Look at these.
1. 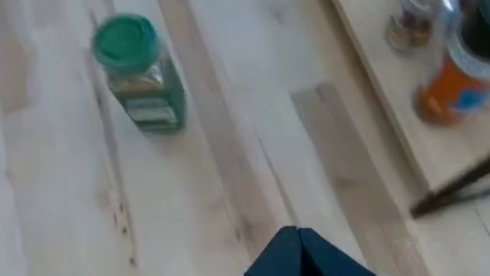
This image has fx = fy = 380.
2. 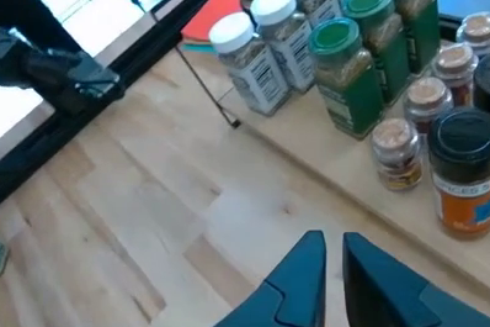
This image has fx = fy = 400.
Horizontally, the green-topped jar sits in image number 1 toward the left.
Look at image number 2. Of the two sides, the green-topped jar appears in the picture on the right.
